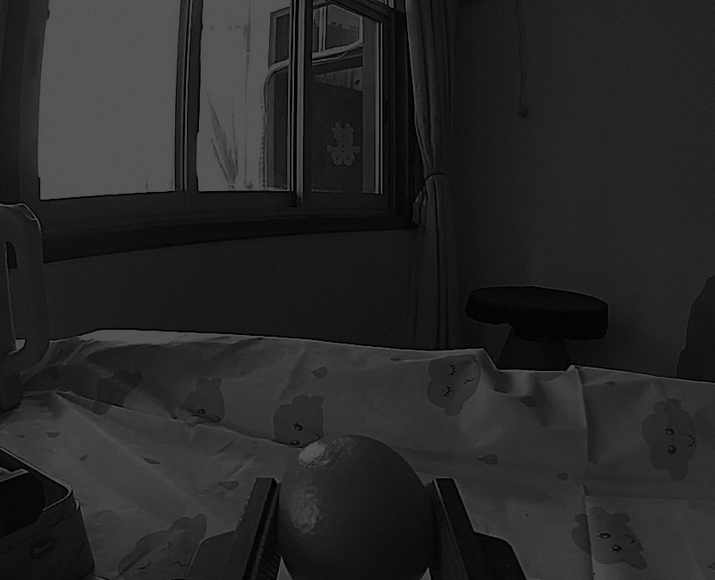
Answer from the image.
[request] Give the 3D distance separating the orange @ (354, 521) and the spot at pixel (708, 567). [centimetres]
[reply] about 26.3 centimeters
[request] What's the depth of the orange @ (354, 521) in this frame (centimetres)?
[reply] about 9.4 centimeters
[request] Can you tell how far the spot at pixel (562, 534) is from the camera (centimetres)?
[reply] about 27.2 centimeters
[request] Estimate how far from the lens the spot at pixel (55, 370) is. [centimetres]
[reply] about 49.0 centimeters
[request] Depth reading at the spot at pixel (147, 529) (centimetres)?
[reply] about 27.3 centimeters
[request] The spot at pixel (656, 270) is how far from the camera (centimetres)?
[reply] about 211.8 centimeters
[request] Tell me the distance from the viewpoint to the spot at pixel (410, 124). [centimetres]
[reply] about 238.2 centimeters
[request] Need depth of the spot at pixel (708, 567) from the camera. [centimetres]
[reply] about 22.1 centimeters
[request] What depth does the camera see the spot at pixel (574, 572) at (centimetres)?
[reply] about 23.3 centimeters
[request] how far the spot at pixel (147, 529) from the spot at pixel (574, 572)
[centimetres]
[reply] about 24.8 centimeters
